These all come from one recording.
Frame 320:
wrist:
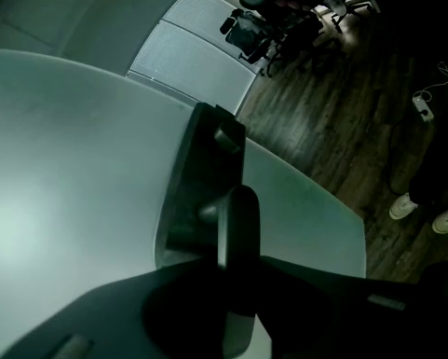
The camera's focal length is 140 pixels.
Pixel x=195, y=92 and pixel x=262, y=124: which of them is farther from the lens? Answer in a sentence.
Pixel x=195, y=92 is the farther one.
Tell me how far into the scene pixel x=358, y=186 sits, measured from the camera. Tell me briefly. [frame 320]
0.69 m or so.
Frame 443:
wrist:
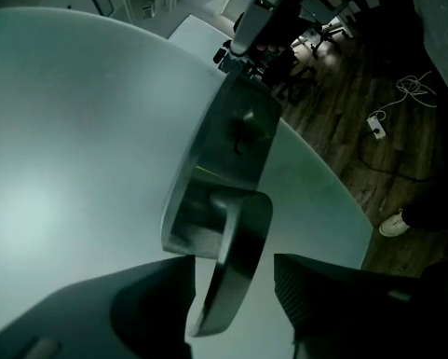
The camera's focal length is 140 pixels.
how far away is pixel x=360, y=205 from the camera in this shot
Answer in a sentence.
It's 0.66 m away.
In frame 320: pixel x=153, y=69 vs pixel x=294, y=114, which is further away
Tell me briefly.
Pixel x=153, y=69, I'd say.
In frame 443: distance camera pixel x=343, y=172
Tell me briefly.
Around 0.84 m.
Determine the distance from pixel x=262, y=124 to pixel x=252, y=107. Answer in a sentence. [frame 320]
They're about 0.64 m apart.
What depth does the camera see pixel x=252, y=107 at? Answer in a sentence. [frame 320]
The camera is 2.37 m from pixel x=252, y=107.
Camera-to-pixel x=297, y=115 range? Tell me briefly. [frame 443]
Close to 1.49 m.
